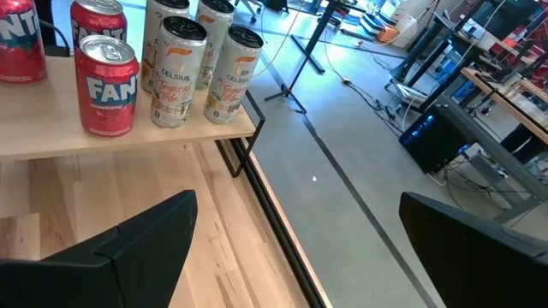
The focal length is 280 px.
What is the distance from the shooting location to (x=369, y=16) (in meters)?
5.099

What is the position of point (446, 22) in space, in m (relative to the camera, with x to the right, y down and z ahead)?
(1.789, -1.412, 2.935)

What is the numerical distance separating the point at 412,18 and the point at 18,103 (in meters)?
5.912

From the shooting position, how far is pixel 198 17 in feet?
1.412

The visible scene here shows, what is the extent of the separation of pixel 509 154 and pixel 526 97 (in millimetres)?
518

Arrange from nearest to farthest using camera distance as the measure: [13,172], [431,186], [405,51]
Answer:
1. [13,172]
2. [431,186]
3. [405,51]

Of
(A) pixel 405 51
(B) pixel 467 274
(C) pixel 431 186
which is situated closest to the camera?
(B) pixel 467 274

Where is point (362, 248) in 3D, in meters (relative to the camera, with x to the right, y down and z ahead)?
(0.532, 0.597, 1.760)

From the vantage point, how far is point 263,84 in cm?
258.2

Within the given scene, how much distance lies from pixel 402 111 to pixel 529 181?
4.844 ft

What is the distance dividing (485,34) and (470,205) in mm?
1713

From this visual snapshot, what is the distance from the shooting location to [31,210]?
1.358 feet

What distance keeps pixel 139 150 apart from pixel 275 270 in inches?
14.08

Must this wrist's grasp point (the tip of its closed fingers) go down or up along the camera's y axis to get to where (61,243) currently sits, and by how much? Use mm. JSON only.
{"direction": "down", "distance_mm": 112}

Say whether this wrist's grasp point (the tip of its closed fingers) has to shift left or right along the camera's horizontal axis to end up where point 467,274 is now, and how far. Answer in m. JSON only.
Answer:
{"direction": "right", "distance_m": 0.042}

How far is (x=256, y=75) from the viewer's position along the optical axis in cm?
263.6

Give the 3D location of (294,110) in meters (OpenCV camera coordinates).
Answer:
(0.144, -0.395, 2.498)

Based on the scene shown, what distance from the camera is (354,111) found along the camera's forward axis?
2940 mm

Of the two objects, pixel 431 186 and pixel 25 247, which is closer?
pixel 25 247

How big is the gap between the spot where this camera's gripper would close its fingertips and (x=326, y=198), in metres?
1.875

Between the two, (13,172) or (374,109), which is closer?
(13,172)

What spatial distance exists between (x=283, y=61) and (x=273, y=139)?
1.318 meters

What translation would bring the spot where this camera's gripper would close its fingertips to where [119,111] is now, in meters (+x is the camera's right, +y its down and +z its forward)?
(-0.213, -0.073, 0.240)

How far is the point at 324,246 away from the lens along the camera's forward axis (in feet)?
5.427

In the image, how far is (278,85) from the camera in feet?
8.743

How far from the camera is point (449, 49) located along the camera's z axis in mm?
3668

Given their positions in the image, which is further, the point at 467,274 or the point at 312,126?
the point at 312,126
